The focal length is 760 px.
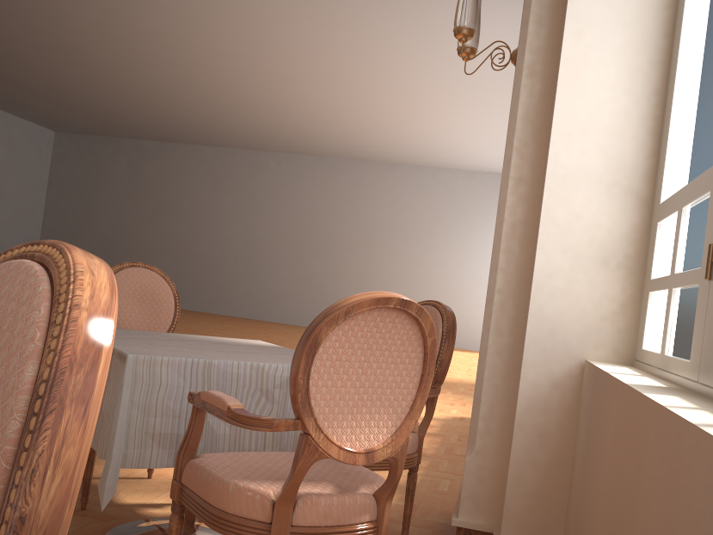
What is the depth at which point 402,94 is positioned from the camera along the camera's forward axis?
11577 millimetres

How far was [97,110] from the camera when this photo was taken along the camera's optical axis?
15.9m

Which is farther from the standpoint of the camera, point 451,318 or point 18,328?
point 451,318

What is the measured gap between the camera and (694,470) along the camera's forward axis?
39.6 inches

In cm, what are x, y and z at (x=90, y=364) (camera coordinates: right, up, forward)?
(-22, -8, 64)

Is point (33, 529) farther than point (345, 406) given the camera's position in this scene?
No

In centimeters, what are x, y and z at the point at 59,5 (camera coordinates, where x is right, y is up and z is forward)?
(-370, 327, 952)

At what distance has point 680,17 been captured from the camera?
243 centimetres

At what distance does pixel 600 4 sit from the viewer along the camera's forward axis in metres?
2.57

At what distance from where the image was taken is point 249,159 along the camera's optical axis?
18.3 metres

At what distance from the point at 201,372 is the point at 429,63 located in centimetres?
843

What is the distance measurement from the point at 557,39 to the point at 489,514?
1.73m

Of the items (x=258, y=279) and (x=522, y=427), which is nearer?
(x=522, y=427)

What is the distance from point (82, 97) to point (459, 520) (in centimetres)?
1398

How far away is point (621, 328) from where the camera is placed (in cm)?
249

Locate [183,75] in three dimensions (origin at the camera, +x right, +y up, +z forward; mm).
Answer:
(-2746, 3052, 12129)

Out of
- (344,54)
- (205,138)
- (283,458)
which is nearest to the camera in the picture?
(283,458)

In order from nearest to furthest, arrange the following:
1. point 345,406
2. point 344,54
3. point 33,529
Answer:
point 33,529 < point 345,406 < point 344,54

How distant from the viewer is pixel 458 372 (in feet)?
35.6

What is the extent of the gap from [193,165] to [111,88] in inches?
194

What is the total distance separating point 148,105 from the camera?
48.3 feet

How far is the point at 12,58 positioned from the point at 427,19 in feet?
24.9

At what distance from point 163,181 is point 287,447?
56.3ft
